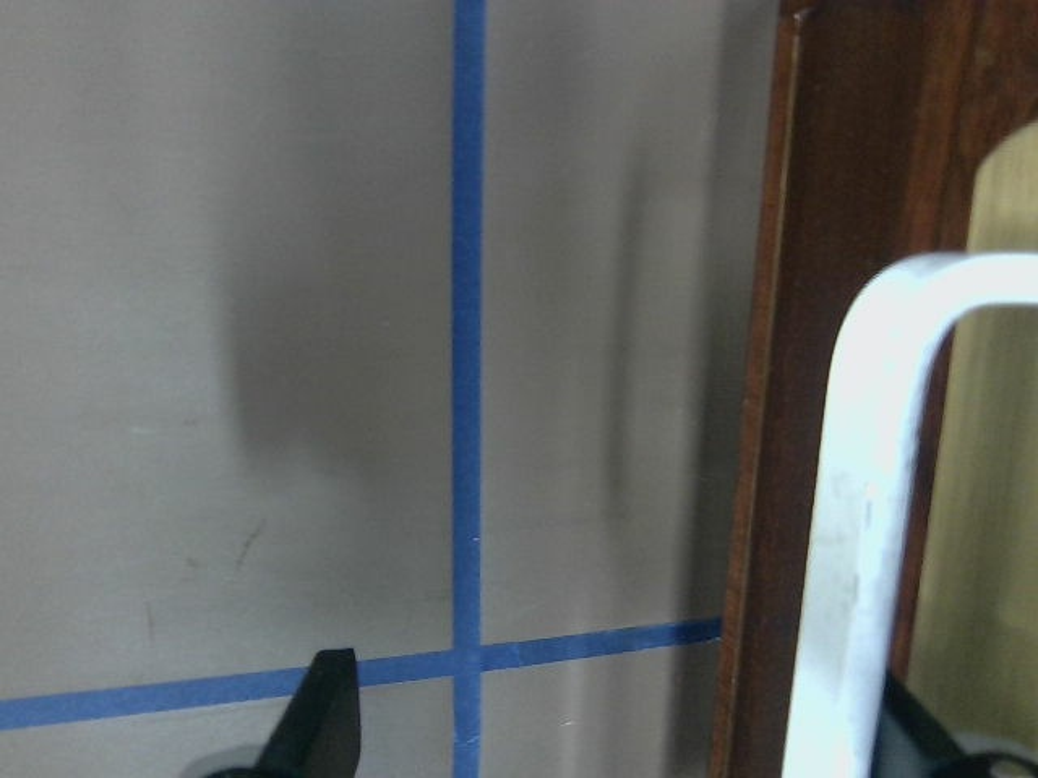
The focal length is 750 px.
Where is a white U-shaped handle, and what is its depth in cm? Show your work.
Position in the image: (899, 320)
Edges: (785, 744), (961, 255)
Size in pixels = sqrt((961 - 785)^2 + (744 - 255)^2) = 520 px
Actual size: about 9.7 cm
Distance = focal length * actual size / size in pixels = 750 * 9.7 / 520 = 14.0 cm
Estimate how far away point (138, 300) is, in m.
0.22
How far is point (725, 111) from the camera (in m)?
0.26
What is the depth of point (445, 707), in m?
0.27
